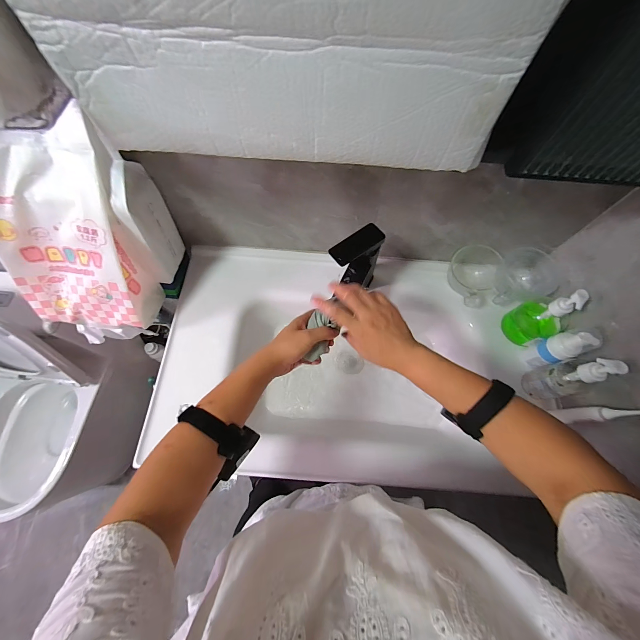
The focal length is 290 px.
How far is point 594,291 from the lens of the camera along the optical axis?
520 mm

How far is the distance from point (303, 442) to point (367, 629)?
351 millimetres

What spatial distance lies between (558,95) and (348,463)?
57.1 cm

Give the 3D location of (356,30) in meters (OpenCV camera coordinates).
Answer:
(0.028, -0.224, 0.221)

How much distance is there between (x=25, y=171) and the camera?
1.401 ft

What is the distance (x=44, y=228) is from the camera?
0.467m

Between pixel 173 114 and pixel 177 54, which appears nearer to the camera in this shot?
pixel 177 54

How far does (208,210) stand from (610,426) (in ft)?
2.597

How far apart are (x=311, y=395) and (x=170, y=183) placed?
20.17 inches

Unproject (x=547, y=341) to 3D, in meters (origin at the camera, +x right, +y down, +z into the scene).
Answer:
(0.428, 0.041, 0.537)

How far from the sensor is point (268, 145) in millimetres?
311

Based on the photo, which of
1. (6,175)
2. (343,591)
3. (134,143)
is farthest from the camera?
(6,175)

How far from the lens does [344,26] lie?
0.219 metres

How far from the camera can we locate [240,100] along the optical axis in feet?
0.889

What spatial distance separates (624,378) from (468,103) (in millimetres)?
491

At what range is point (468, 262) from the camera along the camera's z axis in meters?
0.660

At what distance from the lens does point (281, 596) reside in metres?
0.213

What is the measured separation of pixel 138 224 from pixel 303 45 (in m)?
0.385

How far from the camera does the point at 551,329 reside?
1.926 feet

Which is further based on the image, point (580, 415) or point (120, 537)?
point (580, 415)

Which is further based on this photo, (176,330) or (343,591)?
(176,330)

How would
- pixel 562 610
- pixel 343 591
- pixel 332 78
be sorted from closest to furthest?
pixel 562 610
pixel 343 591
pixel 332 78

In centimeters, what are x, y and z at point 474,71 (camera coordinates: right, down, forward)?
(13.1, -21.0, 24.2)
